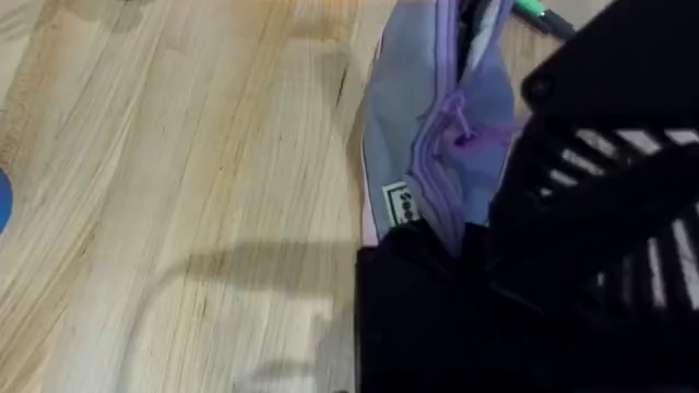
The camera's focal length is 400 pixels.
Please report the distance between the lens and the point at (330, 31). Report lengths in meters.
0.295 m
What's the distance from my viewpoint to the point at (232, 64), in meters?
0.287 m
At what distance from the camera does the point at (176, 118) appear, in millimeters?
277 mm
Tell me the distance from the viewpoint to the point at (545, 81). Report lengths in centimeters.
13.7 cm
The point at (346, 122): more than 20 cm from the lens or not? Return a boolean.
true
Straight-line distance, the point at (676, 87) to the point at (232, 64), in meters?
0.258 m
